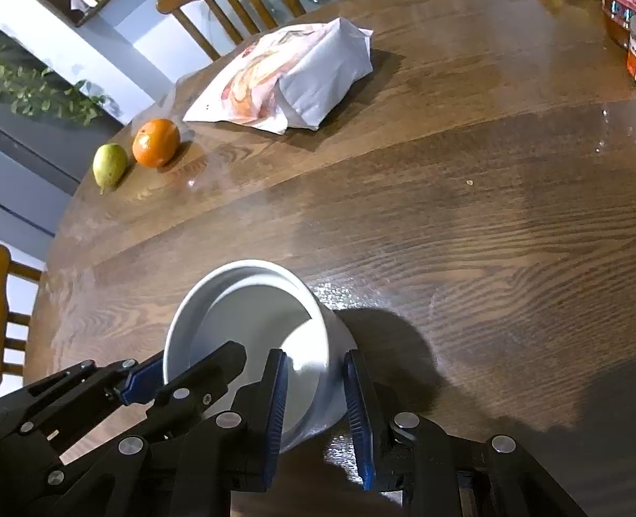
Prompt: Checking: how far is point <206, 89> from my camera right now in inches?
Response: 14.4

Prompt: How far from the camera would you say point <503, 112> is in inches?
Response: 7.2

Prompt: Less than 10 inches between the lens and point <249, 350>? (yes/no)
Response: yes

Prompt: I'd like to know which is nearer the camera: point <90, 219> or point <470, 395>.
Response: point <470, 395>

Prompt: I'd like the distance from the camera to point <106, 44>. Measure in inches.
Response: 35.0

